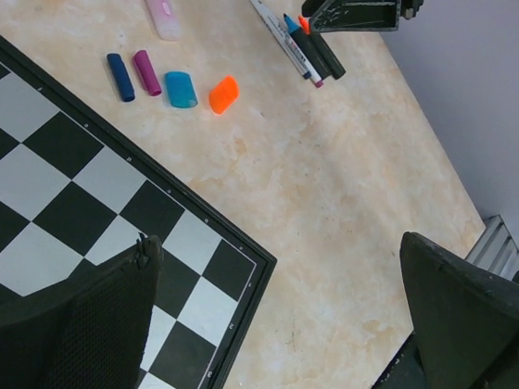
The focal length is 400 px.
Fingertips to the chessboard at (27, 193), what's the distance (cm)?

about 17.4 cm

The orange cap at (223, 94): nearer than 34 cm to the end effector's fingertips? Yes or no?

yes

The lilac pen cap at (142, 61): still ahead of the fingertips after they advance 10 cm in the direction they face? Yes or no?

yes

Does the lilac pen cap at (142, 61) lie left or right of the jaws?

left

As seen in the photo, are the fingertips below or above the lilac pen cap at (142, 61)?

below

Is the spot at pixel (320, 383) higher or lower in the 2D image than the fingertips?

lower

